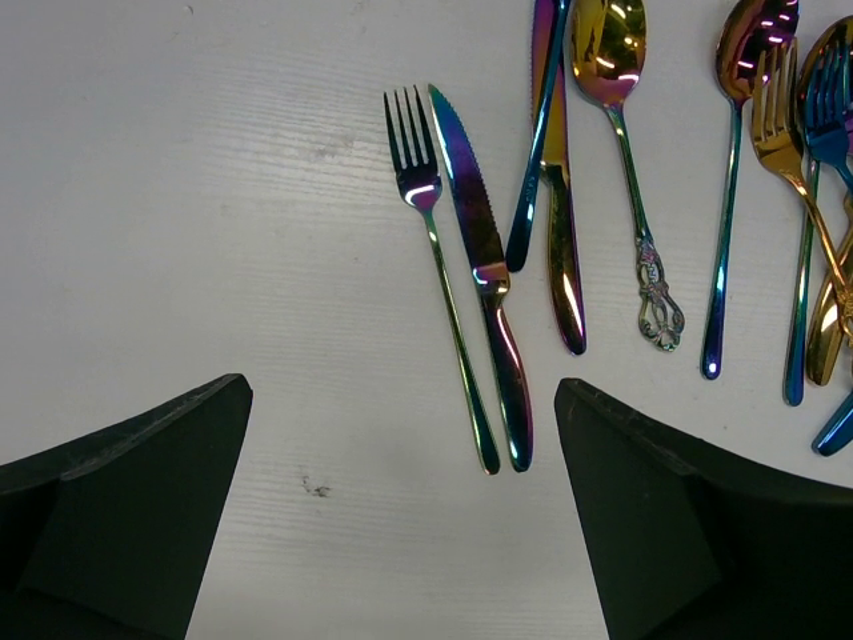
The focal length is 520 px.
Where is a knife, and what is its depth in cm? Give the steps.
Position in the image: (481, 239)
Edges: (451, 105), (531, 460)
Apparent size = sqrt((531 - 451)^2 + (460 - 105)^2) = 364 px
True size: about 19.9 cm
Distance from the camera = focal length * true size / apparent size = 520 * 19.9 / 364 = 28.4 cm
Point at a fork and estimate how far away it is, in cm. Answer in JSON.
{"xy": [419, 179], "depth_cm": 28.1}
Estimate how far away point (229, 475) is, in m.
0.14
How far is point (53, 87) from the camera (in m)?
0.27
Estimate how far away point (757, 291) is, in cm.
29.2
